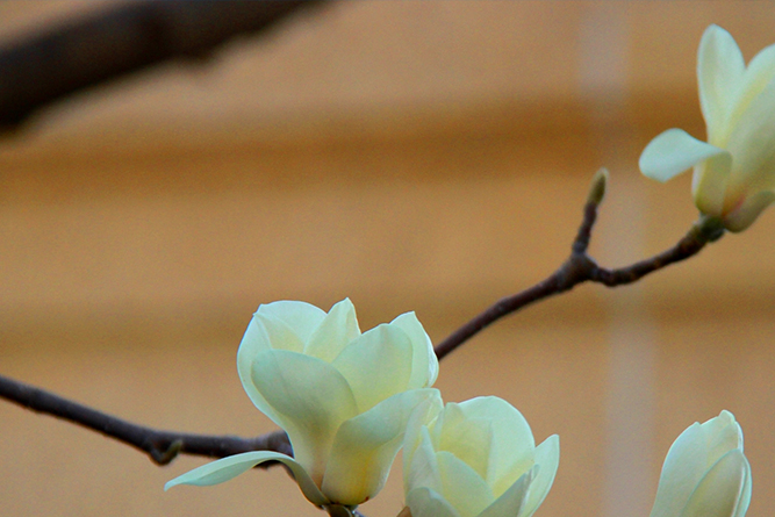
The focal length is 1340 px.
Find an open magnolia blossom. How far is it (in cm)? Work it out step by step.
Location: (332, 396)
Opposite edges: (165, 487), (425, 334)
Span in pixels = √((425 − 165)² + (487 − 334)²) = 302 px
Physical span ≈ 9.7 cm
Depth = focal length × physical span / span in pixels = 1340 × 9.7 / 302 = 43.0 cm
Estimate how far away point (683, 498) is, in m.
0.443
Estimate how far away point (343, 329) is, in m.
0.432
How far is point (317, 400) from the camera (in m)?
0.428
